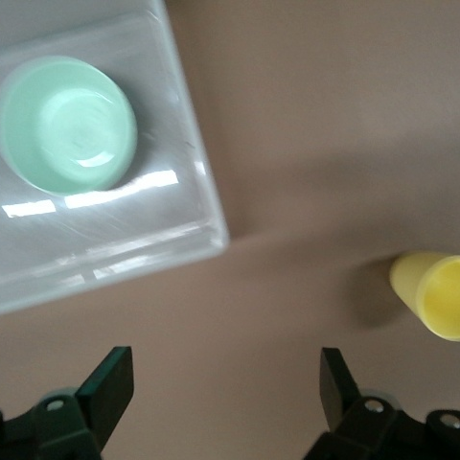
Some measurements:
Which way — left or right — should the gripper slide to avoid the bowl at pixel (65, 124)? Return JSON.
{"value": "right"}
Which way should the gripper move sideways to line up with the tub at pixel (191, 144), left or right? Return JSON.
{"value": "left"}
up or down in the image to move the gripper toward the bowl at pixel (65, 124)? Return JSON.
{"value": "up"}
